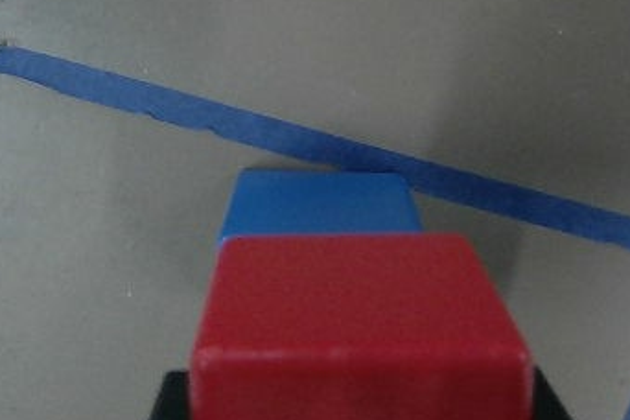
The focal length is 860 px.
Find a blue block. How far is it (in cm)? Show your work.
Pixel: (315, 209)
Endpoints: (228, 208), (411, 193)
Span in the image = √((411 − 228)² + (208 − 193)²) = 184 px
Actual span ≈ 4.9 cm
Depth = focal length × actual span ÷ span in the image = 860 × 4.9 ÷ 184 = 22.9 cm
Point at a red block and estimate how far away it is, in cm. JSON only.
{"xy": [358, 391], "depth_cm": 12.8}
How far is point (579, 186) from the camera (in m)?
0.246
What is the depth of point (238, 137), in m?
0.246
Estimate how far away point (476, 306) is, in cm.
14.2
